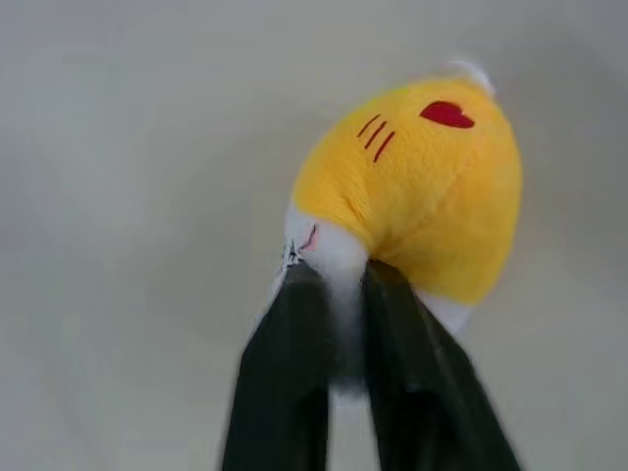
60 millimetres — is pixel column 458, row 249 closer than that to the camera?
No.

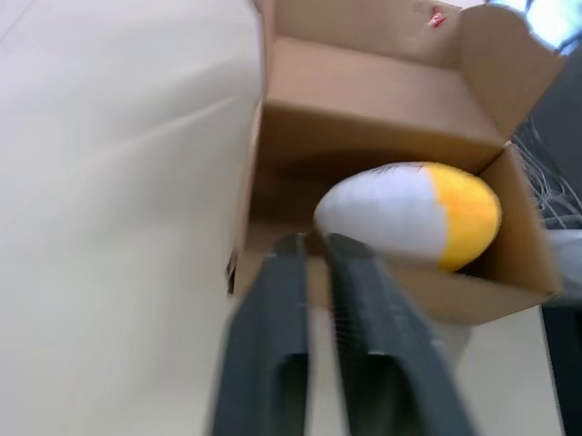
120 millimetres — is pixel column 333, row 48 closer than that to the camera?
No.

